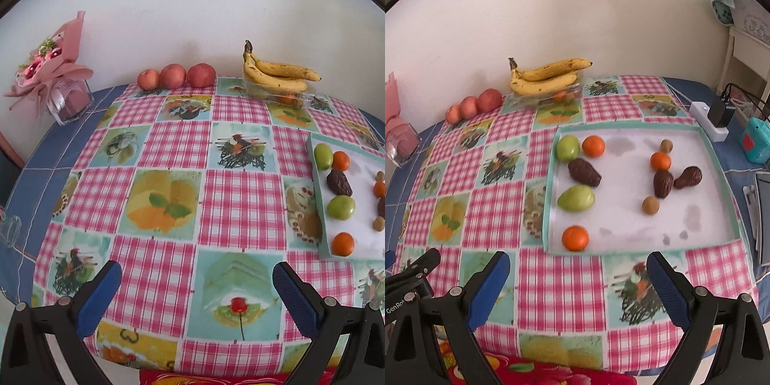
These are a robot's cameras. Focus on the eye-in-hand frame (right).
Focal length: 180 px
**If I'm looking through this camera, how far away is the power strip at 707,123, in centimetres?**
30.9 cm.

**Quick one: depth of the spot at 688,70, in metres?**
0.420 m.

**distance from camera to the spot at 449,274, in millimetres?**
243 mm.

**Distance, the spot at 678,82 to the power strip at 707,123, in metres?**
0.249 m.

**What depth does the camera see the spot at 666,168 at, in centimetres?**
26.2 cm.

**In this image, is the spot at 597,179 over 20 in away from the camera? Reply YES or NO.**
NO.

